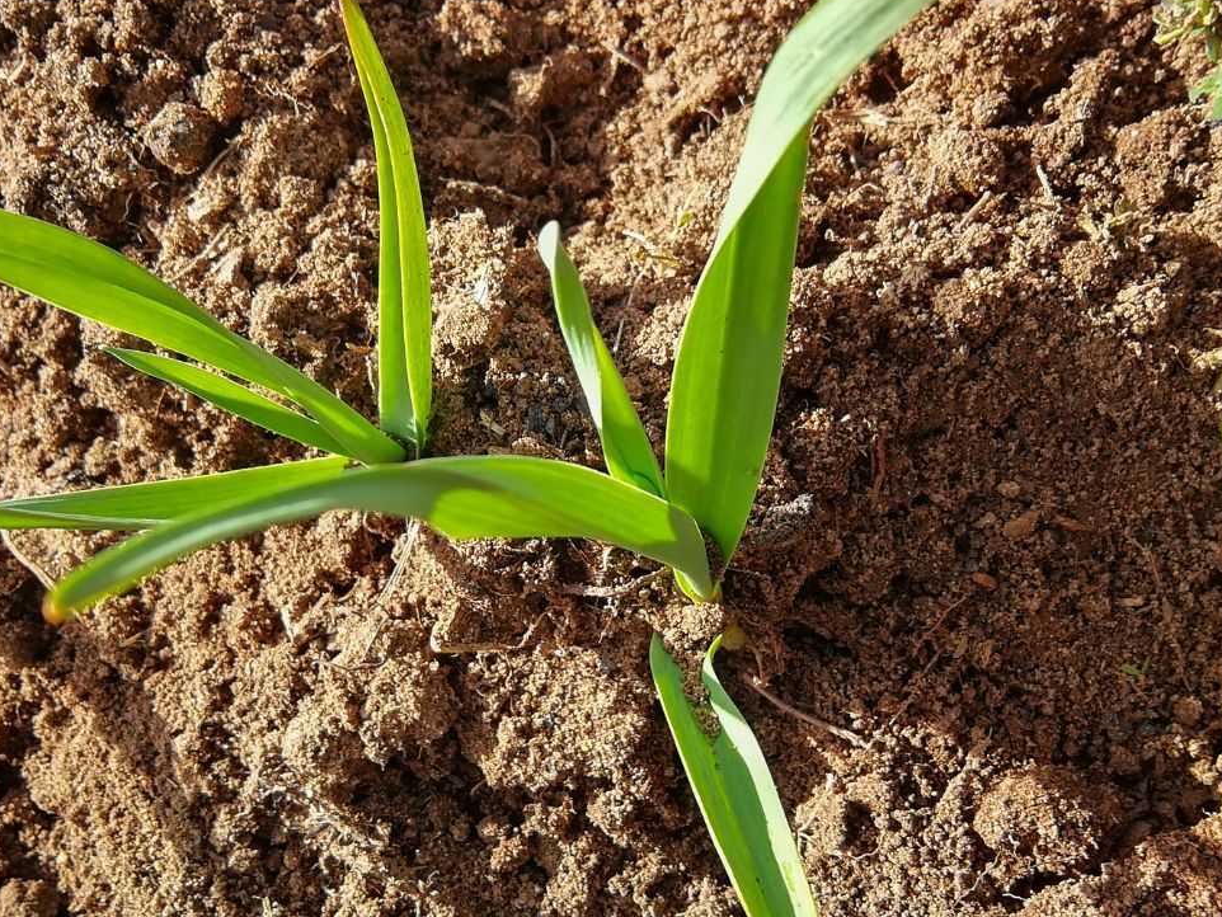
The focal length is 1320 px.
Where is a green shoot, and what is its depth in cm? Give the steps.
Position in the image: (426, 499)
Opposite edges: (48, 593), (689, 515)
Span in pixels = sqrt((689 - 48)^2 + (593 - 515)^2) = 646 px
True span: about 8.9 cm
Distance = focal length * true span / span in pixels = 1320 * 8.9 / 646 = 18.2 cm
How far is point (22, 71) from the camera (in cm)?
28.6
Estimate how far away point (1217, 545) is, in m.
0.233
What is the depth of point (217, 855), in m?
0.259
